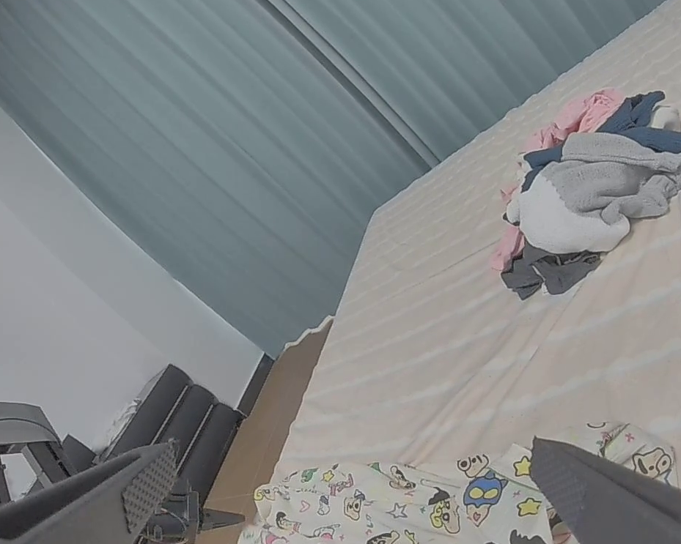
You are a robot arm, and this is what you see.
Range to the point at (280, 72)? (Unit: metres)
1.47 m

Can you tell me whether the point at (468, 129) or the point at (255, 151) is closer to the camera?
The point at (468, 129)

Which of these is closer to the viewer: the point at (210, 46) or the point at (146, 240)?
The point at (210, 46)

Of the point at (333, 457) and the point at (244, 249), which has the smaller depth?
The point at (333, 457)

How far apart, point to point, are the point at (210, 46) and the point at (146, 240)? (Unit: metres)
1.22 m

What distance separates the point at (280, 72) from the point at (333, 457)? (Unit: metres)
1.46 m

